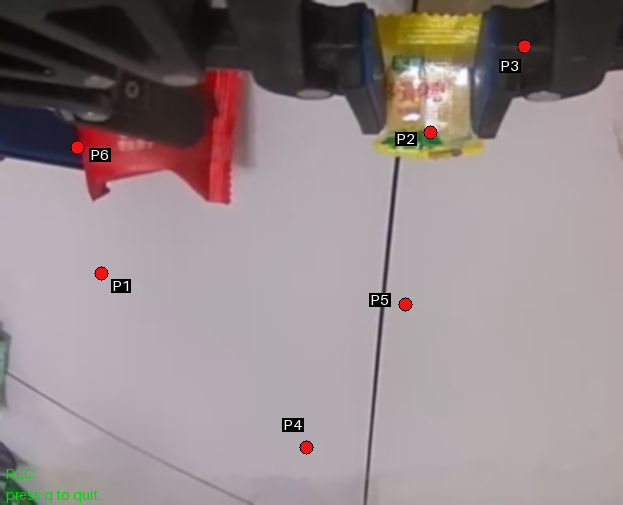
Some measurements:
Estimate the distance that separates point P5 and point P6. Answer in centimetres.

15.1 centimetres

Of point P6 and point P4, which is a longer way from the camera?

Point P4

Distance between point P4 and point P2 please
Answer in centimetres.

24.8 centimetres

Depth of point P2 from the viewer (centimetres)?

15.5 centimetres

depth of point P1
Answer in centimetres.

29.9 centimetres

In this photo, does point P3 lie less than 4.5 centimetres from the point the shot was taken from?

No

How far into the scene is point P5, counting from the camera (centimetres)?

26.7 centimetres

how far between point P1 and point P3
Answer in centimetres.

25.3 centimetres

